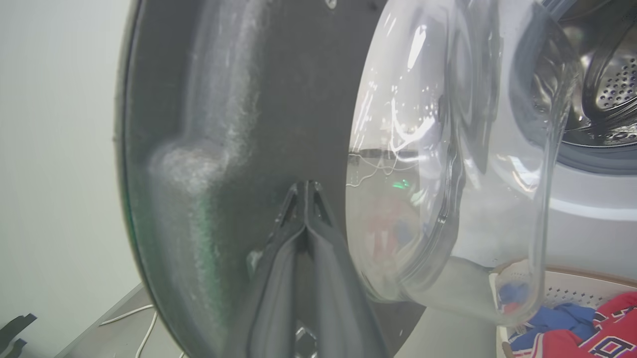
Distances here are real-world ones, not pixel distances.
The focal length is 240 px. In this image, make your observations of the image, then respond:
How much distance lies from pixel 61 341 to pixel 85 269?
215 mm

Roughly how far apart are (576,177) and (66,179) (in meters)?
1.048

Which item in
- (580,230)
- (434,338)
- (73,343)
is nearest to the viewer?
(580,230)

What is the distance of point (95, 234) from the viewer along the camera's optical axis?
0.619 metres

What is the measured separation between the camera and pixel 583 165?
1.308 feet

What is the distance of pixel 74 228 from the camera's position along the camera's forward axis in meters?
0.579

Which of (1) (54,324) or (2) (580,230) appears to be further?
(1) (54,324)

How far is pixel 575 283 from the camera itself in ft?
1.387

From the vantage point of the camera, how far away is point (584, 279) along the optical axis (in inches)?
16.25

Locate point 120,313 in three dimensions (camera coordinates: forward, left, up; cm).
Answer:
(74.9, 62.4, -45.6)

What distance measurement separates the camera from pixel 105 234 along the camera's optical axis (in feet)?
2.095

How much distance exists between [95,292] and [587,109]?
1.184 meters

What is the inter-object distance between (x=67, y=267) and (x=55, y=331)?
0.610 feet

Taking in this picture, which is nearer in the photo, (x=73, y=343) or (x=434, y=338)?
(x=434, y=338)

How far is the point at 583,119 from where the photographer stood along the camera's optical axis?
0.377 m

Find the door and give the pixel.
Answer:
(278, 89)

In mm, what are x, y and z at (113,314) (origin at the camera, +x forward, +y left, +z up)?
(738, 639, -454)

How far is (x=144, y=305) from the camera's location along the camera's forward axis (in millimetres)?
789
